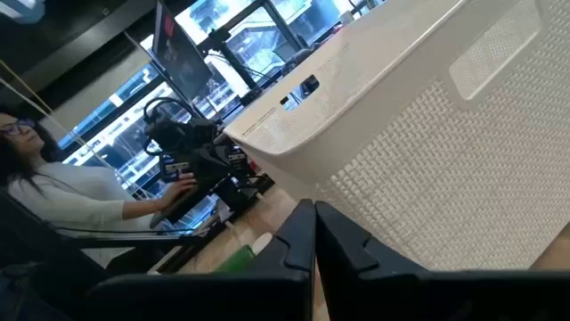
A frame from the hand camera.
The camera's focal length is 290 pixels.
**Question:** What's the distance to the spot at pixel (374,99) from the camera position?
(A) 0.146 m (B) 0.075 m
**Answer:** A

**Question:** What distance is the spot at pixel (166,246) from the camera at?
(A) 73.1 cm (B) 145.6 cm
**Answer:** A

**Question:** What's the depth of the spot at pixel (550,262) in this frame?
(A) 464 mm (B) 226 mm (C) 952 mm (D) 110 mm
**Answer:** B

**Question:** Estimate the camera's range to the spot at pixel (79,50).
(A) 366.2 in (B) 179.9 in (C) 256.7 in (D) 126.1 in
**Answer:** D

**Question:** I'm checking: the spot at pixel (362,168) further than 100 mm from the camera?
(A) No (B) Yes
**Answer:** B

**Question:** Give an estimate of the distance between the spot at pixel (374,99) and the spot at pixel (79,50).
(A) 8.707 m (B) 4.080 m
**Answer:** B

